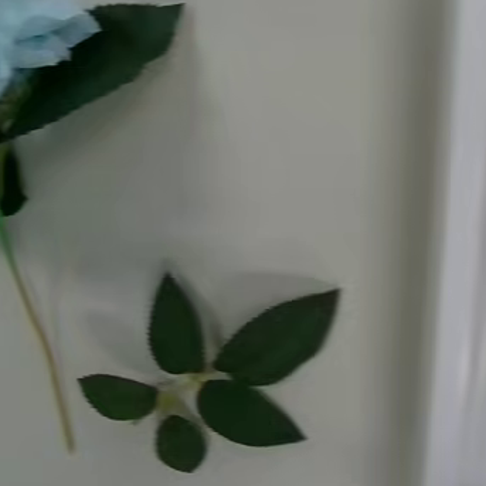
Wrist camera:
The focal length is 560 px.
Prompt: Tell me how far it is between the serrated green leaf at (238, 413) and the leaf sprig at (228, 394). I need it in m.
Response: About 0.011m

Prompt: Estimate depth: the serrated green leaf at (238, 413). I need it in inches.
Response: About 11.7in

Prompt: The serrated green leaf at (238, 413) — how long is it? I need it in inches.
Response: About 2.3in

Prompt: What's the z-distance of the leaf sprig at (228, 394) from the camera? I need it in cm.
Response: About 29.7cm

